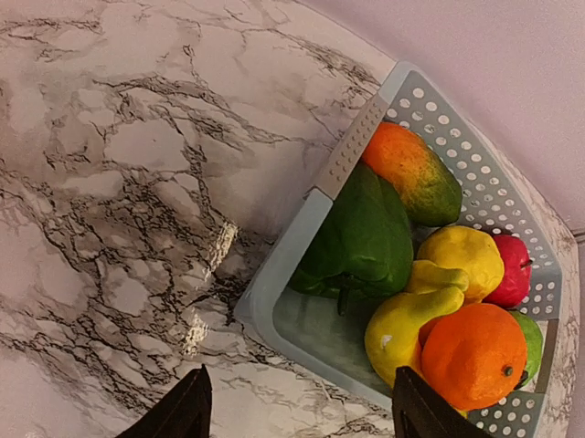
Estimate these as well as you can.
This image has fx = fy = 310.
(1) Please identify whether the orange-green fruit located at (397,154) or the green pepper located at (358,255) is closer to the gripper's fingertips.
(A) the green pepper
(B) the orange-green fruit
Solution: A
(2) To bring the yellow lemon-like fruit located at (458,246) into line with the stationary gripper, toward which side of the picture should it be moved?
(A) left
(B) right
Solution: A
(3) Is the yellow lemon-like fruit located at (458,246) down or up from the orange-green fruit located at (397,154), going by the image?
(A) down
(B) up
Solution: A
